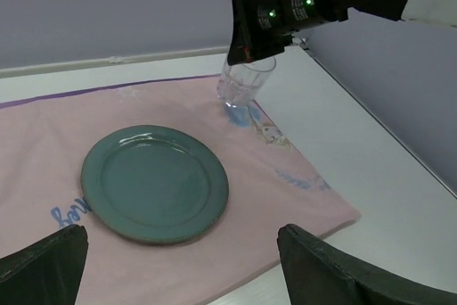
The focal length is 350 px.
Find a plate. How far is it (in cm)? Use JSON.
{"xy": [155, 185], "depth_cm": 52.6}
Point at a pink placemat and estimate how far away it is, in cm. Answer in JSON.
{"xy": [4, 162], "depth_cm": 49.8}
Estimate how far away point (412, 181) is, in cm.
67.6
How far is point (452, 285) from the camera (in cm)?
54.5
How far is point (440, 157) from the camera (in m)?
0.738
